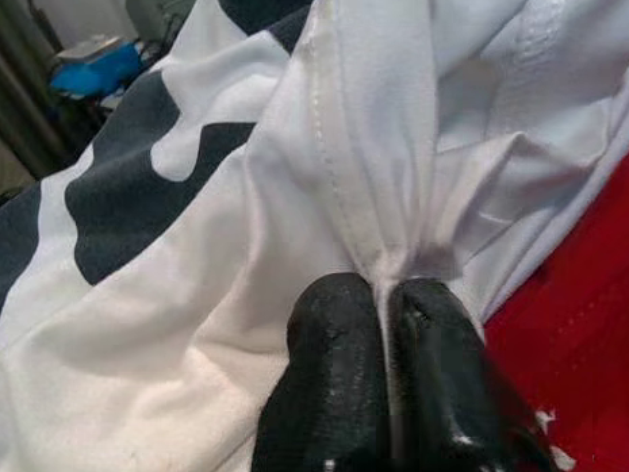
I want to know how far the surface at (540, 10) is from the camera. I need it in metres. I'd say 0.105 metres.
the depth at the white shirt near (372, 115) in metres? The depth is 0.093 metres.
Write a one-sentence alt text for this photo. A black two-fingered gripper pinches a stitched fold of white fabric with dark patches, with red material to the right.
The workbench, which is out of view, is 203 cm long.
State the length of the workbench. The workbench is 203 cm long.
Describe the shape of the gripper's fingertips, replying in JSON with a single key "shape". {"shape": "rounded"}
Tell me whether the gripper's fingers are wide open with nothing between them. No, they're pinching fabric.
